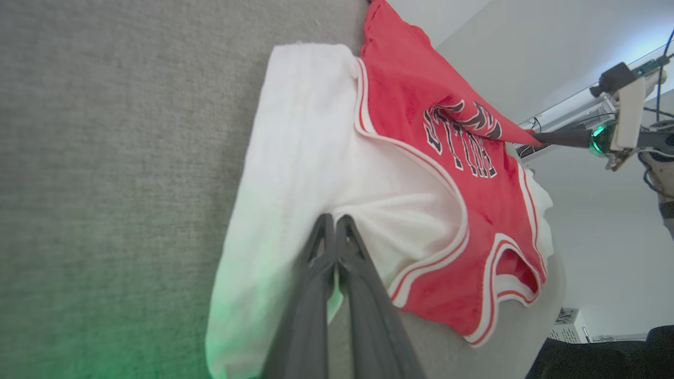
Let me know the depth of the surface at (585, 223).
From the viewpoint of this photo, the surface at (585, 223) is 36.3 inches away.

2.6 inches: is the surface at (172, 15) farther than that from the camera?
Yes.

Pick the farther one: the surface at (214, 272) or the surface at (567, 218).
Checking the surface at (214, 272) against the surface at (567, 218), the farther from the camera turns out to be the surface at (567, 218).

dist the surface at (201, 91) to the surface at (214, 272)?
The straight-line distance between the surface at (201, 91) and the surface at (214, 272) is 2.8 inches.

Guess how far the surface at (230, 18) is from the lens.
Looking through the camera, the surface at (230, 18) is about 5.1 inches away.

